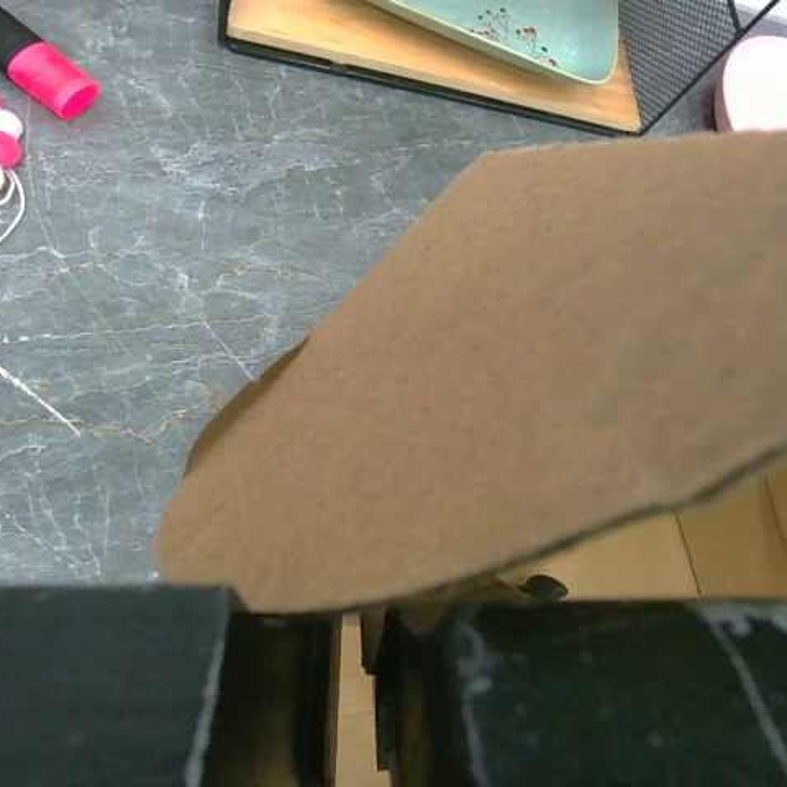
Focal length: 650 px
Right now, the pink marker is 30.4 cm from the gripper tips.
